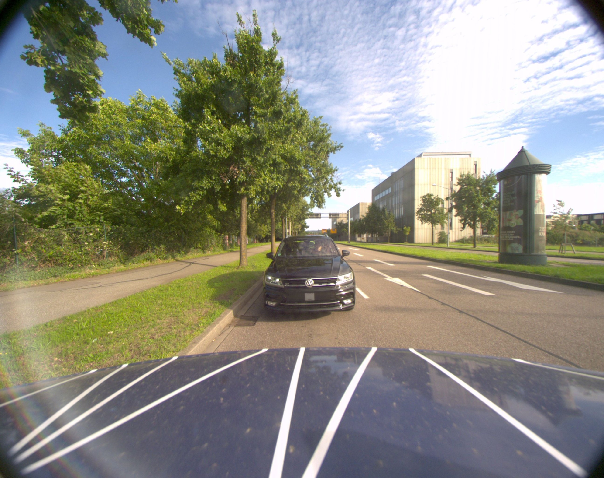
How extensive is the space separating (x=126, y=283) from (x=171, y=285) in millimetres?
1641

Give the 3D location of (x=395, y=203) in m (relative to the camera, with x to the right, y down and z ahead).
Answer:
(31.09, -12.65, 71.50)

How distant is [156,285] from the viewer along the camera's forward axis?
7216 millimetres

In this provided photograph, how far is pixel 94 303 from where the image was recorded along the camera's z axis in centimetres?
508

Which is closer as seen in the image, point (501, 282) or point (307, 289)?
point (307, 289)

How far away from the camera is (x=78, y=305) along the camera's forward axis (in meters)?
4.96

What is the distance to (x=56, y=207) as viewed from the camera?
336 inches

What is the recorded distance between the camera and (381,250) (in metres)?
21.6

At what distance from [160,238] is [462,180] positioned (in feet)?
117

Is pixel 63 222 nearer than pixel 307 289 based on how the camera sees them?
No

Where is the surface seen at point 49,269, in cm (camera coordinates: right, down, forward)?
(-797, 88, 666)

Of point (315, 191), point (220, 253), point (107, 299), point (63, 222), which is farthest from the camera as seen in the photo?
point (220, 253)

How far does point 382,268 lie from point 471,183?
2707 cm

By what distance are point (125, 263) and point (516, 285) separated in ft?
49.0

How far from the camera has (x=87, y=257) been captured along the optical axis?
7.86 m

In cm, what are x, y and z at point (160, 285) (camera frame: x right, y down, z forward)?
(-490, 150, 729)

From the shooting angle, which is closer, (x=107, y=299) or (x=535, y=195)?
(x=107, y=299)

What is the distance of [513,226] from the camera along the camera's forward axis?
9.52 meters

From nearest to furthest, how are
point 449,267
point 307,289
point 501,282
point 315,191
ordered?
point 307,289, point 501,282, point 449,267, point 315,191

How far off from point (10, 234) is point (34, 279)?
137cm

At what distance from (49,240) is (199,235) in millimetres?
9133

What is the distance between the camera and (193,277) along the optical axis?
8324 millimetres

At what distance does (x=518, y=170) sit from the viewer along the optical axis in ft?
30.5
